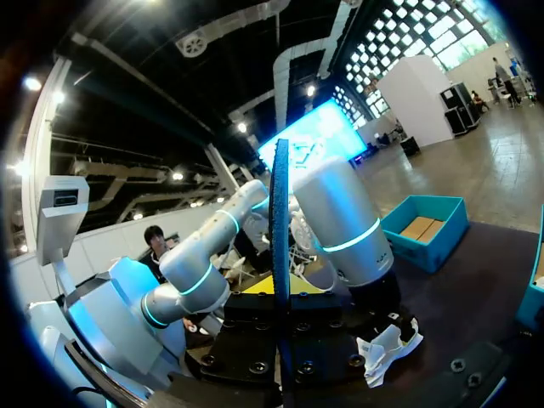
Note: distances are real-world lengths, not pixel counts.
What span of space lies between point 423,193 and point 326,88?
6.44 meters

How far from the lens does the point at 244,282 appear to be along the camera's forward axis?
3.80 m

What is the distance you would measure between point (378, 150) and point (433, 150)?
339.9 centimetres

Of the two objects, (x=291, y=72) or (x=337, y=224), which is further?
(x=291, y=72)

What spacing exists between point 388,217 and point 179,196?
267.26 inches

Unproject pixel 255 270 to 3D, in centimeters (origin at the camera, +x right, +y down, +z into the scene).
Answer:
(-65.8, 142.6, 394.2)

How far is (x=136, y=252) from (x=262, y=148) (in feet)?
9.57

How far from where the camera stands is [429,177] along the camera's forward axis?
250.8 centimetres

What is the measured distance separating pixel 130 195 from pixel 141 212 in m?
0.68

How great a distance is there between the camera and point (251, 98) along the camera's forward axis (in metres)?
5.34

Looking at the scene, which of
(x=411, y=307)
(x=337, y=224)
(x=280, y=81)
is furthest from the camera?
(x=280, y=81)

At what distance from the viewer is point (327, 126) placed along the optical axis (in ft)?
5.35

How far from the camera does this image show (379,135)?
624.5 centimetres

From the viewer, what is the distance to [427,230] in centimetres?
64.2

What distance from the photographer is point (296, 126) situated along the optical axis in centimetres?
173.3

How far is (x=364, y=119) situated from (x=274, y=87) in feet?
12.93

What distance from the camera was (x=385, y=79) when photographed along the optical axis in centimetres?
385.8

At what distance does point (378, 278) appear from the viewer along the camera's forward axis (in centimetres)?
22.2

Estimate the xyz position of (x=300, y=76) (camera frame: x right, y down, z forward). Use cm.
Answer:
(61.1, -490.7, 527.3)

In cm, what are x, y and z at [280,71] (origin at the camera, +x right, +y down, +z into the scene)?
(-12.2, -437.0, 448.8)

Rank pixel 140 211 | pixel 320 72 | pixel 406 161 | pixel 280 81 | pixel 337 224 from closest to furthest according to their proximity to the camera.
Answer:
pixel 337 224, pixel 406 161, pixel 140 211, pixel 280 81, pixel 320 72

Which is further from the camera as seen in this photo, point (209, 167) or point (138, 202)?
point (209, 167)

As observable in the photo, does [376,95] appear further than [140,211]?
Yes
